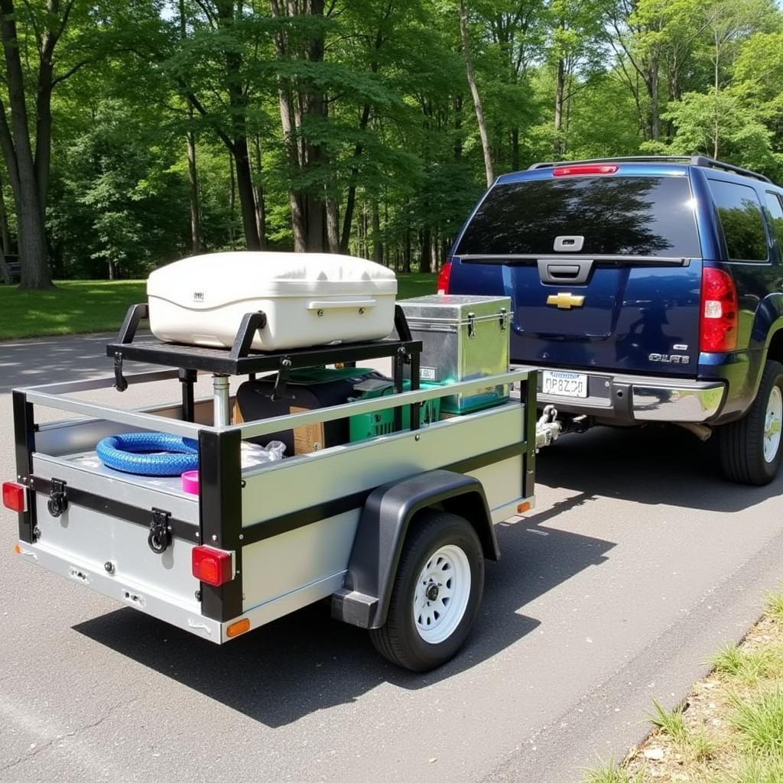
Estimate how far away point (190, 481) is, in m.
3.154
